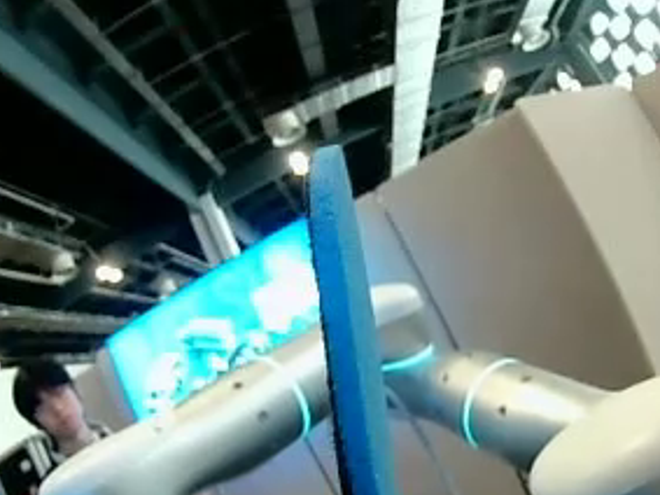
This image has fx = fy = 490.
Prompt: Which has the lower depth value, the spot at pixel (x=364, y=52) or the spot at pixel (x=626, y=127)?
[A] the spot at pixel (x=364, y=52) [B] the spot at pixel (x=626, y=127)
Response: B

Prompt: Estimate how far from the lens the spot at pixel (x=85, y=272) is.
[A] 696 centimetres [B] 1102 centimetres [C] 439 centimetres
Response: A

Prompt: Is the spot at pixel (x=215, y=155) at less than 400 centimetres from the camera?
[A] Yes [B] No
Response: B

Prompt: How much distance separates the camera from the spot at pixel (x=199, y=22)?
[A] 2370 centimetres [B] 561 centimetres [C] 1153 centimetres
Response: B

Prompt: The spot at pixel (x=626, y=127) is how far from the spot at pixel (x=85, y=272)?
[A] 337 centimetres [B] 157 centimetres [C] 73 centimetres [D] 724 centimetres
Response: D

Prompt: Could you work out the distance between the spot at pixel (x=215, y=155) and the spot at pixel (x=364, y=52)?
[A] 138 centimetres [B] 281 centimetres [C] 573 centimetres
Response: B

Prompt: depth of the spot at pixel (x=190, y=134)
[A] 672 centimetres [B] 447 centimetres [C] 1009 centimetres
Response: A

